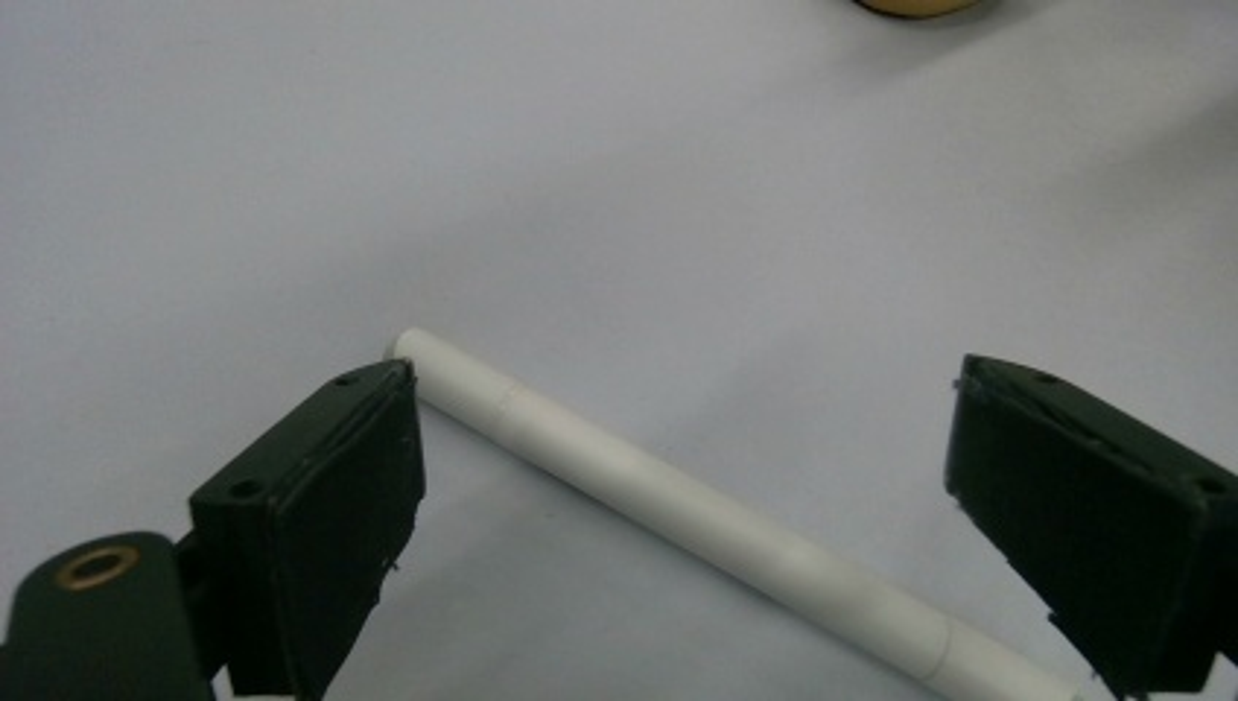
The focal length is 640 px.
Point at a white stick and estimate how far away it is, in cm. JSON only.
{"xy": [967, 667], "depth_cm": 10.9}
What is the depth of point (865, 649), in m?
0.114
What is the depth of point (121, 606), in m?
0.054
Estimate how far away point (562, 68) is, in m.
0.196
